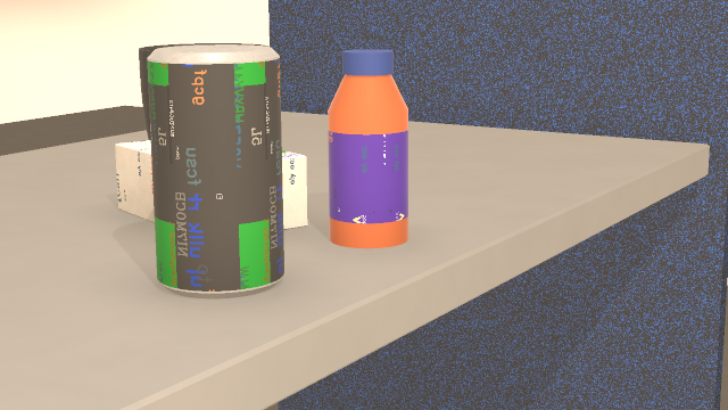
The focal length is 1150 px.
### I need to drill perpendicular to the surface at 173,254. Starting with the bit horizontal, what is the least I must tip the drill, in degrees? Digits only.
0

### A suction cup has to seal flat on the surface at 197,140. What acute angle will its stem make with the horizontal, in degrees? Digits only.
0

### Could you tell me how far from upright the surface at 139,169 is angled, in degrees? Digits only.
0

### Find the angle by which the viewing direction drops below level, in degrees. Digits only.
12

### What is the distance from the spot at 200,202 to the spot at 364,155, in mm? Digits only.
132

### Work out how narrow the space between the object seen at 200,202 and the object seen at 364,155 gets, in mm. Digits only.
67

